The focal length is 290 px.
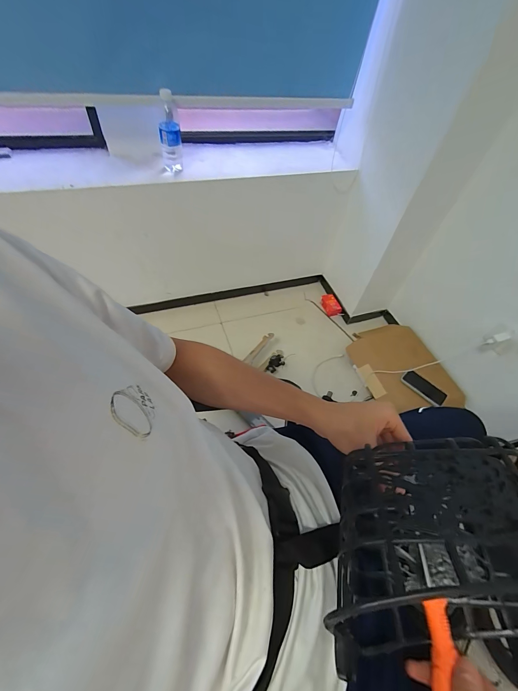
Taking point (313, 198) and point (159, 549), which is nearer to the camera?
point (159, 549)

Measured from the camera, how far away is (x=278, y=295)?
146.3 centimetres

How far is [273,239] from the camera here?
4.163 ft

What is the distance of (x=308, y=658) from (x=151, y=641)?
0.188 m

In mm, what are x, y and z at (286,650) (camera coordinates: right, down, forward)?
(26, 289, 275)

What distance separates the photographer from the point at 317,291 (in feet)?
4.792

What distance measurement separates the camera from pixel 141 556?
197 millimetres

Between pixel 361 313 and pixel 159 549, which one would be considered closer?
pixel 159 549

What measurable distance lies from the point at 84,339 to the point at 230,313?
3.731ft

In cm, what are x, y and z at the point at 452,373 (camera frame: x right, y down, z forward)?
(71.2, 10.4, 106.7)

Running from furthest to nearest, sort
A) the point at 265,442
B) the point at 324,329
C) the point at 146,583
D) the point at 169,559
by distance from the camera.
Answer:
the point at 324,329, the point at 265,442, the point at 169,559, the point at 146,583

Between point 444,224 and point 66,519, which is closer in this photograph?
point 66,519

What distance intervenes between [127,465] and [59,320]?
119 millimetres

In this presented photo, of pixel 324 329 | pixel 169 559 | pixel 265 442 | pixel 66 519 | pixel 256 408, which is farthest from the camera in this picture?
pixel 324 329

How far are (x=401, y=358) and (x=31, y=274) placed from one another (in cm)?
121.3

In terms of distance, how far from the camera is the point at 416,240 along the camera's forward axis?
122.1 cm

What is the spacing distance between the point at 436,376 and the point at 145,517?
1.135m

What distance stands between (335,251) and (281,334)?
1.593 ft

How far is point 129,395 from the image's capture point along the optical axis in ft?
0.790

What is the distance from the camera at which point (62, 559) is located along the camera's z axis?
0.541 feet

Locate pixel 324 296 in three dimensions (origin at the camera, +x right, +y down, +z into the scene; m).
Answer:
(0.320, -0.241, 1.421)

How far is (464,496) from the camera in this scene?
23.5 centimetres

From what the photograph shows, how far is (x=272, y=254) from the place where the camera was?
131.1 centimetres
